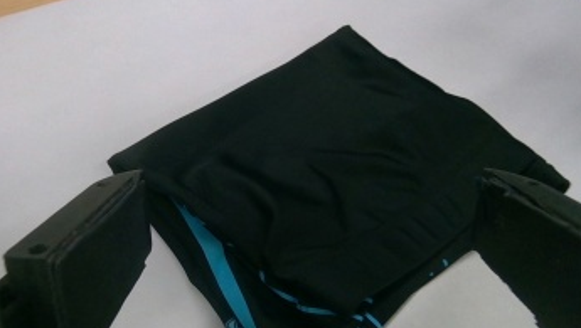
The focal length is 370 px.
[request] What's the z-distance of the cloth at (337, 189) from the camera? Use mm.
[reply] It's roughly 199 mm from the lens.
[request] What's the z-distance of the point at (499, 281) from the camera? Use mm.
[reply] It's roughly 206 mm from the lens.
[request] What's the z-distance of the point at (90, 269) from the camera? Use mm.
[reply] It's roughly 66 mm from the lens.
